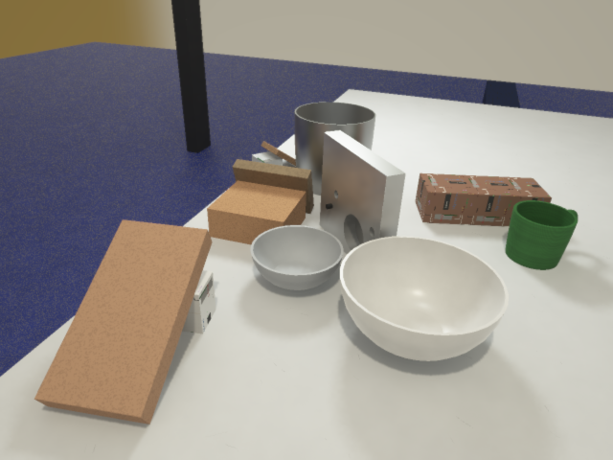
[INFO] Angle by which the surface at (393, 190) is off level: 90 degrees
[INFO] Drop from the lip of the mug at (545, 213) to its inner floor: 0.064 meters
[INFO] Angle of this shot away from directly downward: 60 degrees
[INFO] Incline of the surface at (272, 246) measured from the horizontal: 61 degrees
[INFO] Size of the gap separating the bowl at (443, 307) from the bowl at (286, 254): 0.023 meters
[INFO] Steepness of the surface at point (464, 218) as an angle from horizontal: 90 degrees
